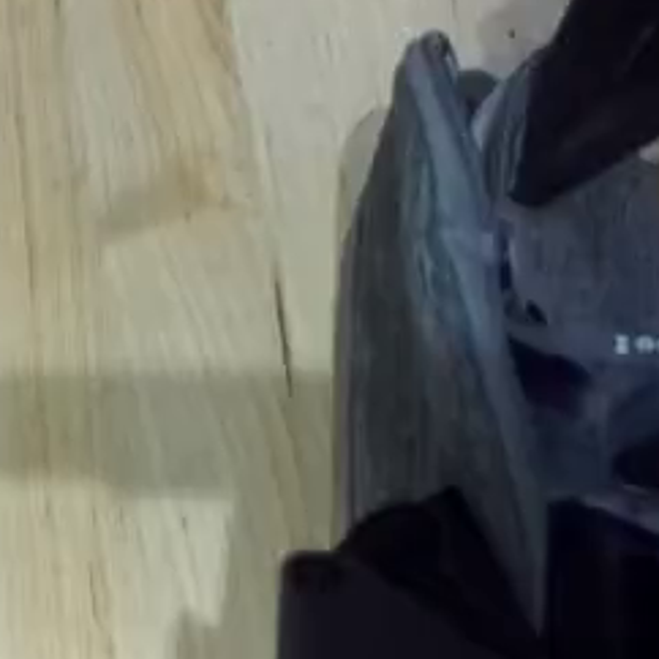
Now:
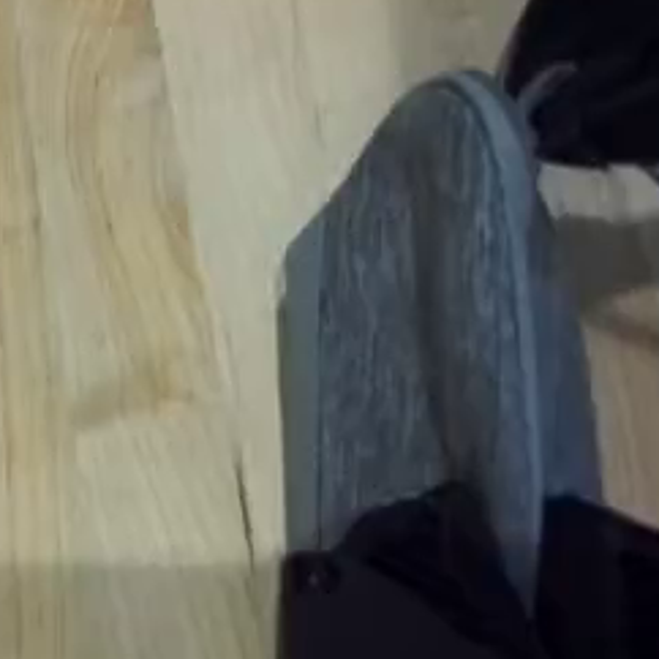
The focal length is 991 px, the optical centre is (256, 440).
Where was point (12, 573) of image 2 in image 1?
[36, 383]
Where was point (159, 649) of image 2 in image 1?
[191, 468]
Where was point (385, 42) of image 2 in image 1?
out of view
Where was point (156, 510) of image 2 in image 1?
[188, 323]
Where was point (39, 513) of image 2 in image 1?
[64, 324]
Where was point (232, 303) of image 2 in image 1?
[272, 96]
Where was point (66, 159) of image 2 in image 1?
out of view
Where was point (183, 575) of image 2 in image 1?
[216, 392]
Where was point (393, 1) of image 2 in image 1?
out of view
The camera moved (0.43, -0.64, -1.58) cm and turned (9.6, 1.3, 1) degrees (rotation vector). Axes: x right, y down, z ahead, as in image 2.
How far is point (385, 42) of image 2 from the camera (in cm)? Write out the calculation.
Match in image 1: out of view, so can't triangulate
Depth by eye ≈ 32.5 cm
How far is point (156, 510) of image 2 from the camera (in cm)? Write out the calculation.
Match in image 1: (188, 323)
Lens distortion: small
Without the rotation = (188, 323) rotated by (-9.6, -1.3, -1) degrees = (165, 491)
Shift in y = 491 − 510 = -19 px
Pixels from centre = 491 − 440 = 51 px
Depth = (focal length × move down − pixels from centre × move ahead) / shift = (991 × (-0.64) − 51 × (-1.58)) / (-19) = (-634.24 − (-80.58)) / (-19) = -553.66 / (-19) = 29.1 cm
